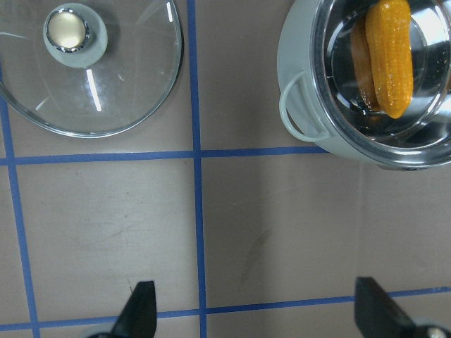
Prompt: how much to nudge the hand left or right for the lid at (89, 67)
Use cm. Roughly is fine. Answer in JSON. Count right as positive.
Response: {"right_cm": -19}

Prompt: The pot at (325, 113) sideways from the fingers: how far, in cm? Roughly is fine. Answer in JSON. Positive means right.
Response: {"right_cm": 8}

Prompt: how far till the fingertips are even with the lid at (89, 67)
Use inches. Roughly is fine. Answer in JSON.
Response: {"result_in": 11}

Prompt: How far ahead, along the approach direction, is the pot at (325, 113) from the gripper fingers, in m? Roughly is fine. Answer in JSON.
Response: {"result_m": 0.17}

